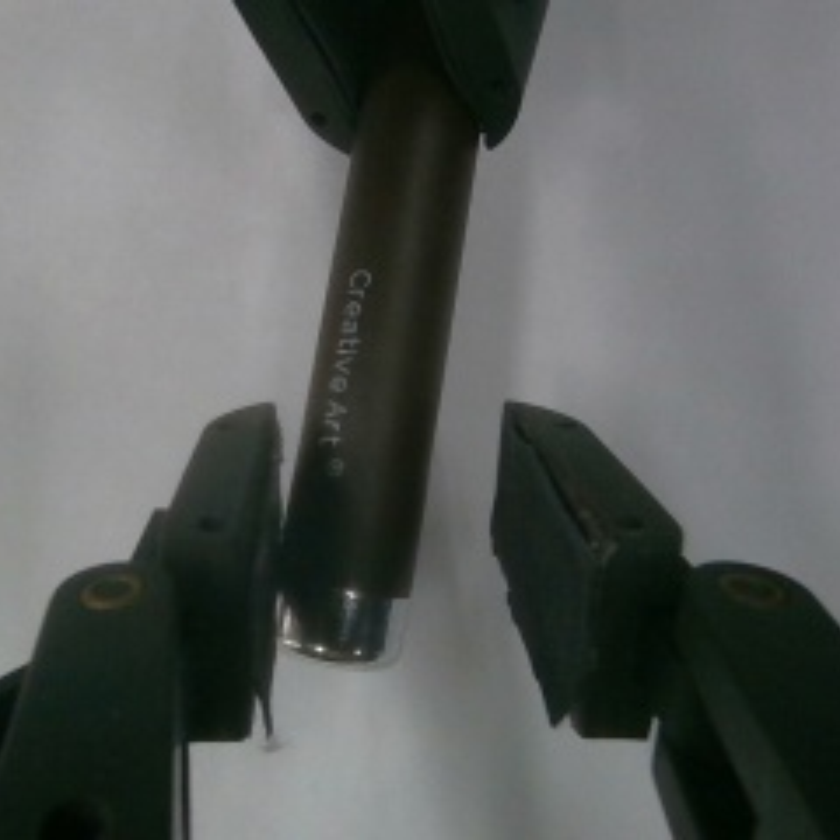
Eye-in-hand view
The dark tube measures 1.7 cm across.
